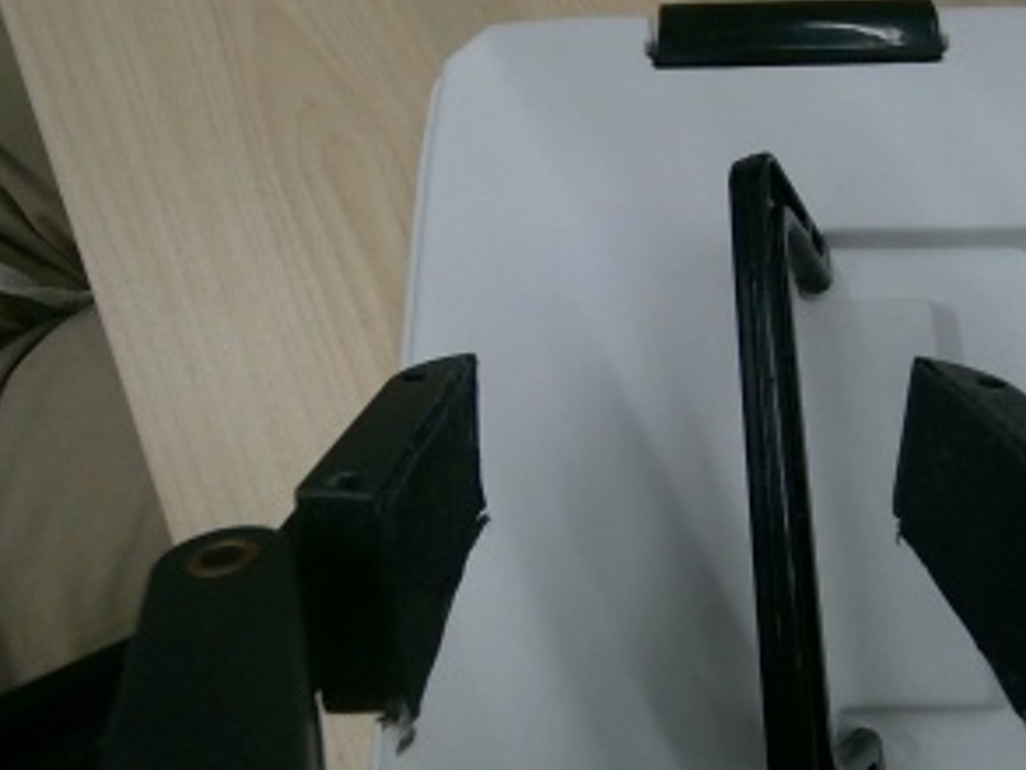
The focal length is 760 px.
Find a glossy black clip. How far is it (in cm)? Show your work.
Position in the image: (800, 29)
Endpoints: (656, 37), (939, 29)
Span in pixels = √((939 - 656)² + (37 - 29)²) = 283 px
Actual span ≈ 6.9 cm
Distance = focal length × actual span / span in pixels = 760 × 6.9 / 283 = 18.5 cm
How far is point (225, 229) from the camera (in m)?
0.20
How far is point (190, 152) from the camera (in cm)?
21.2
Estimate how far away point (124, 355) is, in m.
0.19
